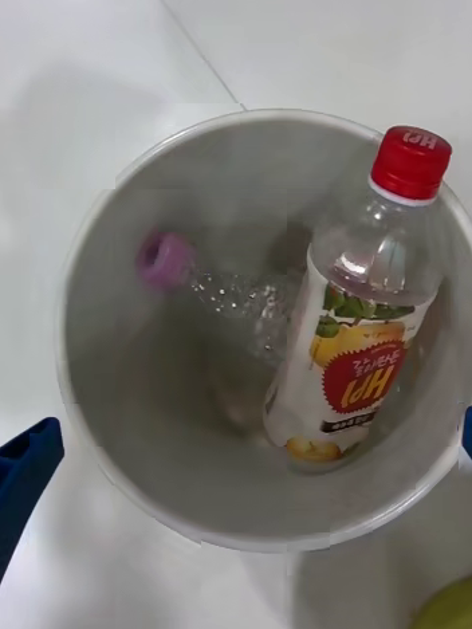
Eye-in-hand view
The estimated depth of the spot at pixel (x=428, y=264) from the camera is 10.1 inches.
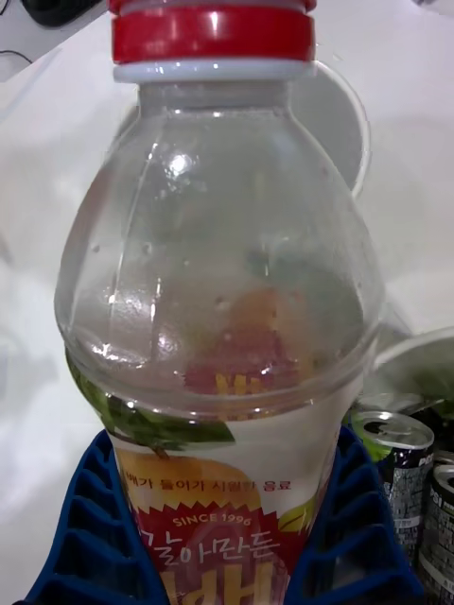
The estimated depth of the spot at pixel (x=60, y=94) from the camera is 26.2 inches.
